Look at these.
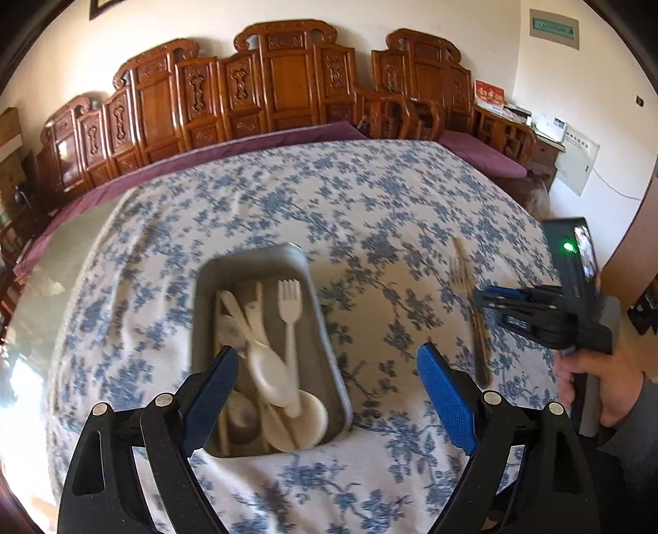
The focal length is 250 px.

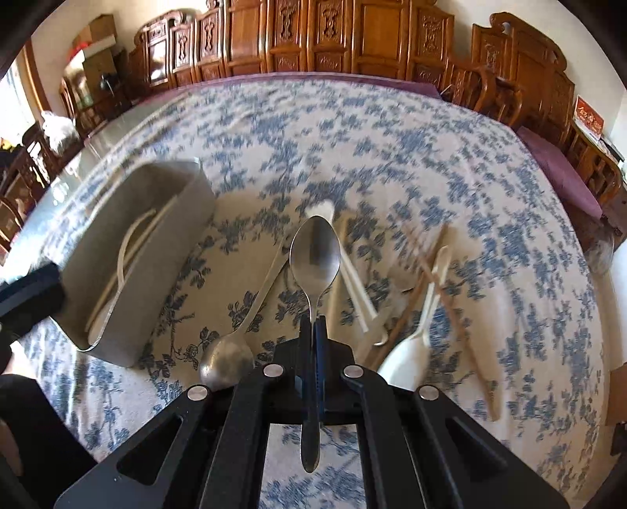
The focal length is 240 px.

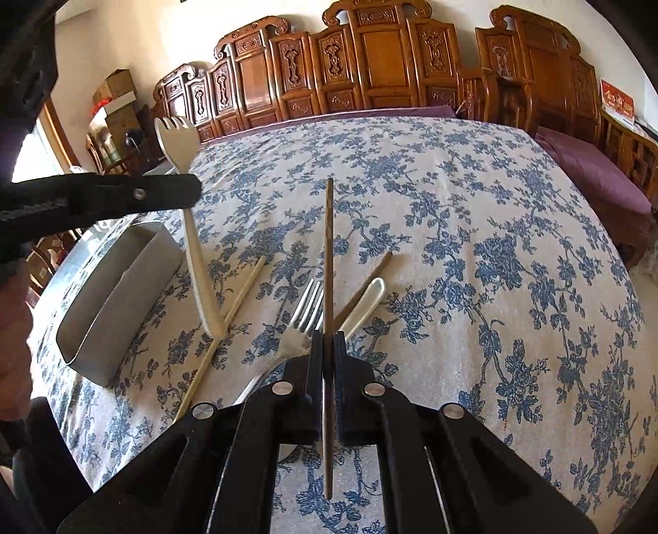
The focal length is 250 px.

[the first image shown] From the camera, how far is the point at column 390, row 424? around 7.8 inches
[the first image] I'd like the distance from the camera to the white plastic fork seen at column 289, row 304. around 10.9 inches
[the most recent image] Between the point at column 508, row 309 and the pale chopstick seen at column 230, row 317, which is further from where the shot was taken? the pale chopstick seen at column 230, row 317
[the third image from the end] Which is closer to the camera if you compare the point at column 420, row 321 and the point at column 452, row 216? the point at column 420, row 321
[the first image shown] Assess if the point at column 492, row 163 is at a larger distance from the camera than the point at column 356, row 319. yep
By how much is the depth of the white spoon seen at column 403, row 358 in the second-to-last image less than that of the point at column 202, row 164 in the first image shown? 17.3 inches
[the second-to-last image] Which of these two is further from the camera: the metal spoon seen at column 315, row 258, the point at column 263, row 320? the point at column 263, row 320
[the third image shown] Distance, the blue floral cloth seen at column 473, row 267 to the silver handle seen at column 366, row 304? around 3.8 inches
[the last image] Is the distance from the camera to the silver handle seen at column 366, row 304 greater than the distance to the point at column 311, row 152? nope
